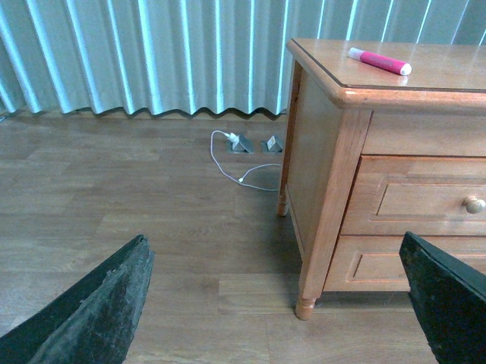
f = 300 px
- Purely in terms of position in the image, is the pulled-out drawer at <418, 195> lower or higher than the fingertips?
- Higher.
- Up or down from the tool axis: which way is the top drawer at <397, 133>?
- Down.
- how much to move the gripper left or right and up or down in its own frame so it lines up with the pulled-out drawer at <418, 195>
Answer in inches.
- Right by 10.2in, then down by 6.8in.
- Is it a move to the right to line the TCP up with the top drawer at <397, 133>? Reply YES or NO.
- YES.
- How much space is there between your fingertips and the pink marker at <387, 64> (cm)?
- 43.3cm.
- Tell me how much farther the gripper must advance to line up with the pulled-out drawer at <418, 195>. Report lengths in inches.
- 12.3in.
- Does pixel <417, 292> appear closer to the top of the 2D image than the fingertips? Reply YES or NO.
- NO.
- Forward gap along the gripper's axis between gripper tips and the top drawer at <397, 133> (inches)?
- 11.9in.
